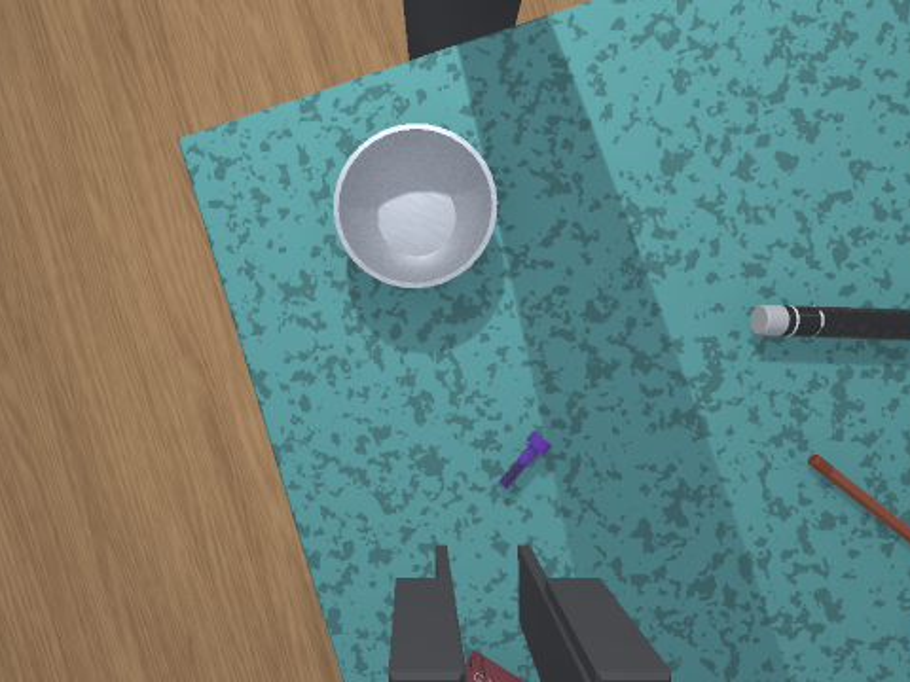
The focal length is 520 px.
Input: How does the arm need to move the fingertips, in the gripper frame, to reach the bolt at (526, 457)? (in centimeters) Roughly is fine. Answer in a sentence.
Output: The gripper-frame move from the fingertips to the bolt at (526, 457) is 5 centimetres right, 0 centimetres up and 16 centimetres forward.
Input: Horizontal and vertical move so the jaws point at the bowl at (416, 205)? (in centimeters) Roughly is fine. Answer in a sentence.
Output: For a straight-on approach to the bowl at (416, 205), shift the end effector 2 centimetres left and 16 centimetres up.
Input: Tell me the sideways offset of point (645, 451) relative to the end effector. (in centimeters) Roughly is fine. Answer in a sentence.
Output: The side offset from the fingertips to point (645, 451) works out to 12 centimetres right.
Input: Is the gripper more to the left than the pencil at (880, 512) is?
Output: yes
